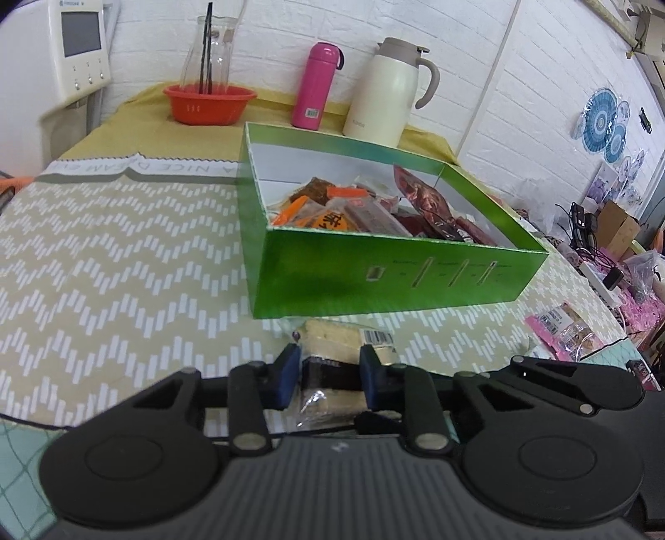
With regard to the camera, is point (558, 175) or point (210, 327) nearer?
point (210, 327)

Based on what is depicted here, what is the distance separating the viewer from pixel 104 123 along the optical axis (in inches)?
15.06

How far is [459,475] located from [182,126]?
56.6 cm

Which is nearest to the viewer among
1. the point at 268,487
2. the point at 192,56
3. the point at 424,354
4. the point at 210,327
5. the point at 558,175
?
the point at 268,487

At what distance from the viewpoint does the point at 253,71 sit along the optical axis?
54.5cm

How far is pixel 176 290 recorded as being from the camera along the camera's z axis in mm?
184

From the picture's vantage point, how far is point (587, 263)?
0.75 metres

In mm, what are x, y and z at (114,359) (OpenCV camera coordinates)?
(-126, 46, 132)

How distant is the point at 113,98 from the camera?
1.516 feet

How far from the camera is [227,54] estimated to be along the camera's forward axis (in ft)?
1.38

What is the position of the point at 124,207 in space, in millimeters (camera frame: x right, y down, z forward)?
(-204, -64, 231)

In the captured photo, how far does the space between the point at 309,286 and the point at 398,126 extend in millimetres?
559

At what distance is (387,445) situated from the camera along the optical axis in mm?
59

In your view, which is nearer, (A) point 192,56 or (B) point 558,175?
(A) point 192,56

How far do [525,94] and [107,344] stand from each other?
1.09m

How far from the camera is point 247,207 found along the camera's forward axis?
21.6 centimetres

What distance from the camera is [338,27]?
1.704ft

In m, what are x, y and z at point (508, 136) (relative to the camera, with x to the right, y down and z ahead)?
(0.525, -0.443, 0.811)

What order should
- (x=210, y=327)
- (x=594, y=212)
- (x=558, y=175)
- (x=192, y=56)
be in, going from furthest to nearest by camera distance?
(x=594, y=212) > (x=558, y=175) > (x=192, y=56) > (x=210, y=327)

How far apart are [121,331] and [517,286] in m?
0.34

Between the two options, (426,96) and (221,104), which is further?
(426,96)

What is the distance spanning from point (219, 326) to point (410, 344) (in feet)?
0.42

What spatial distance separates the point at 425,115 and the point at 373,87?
227 millimetres
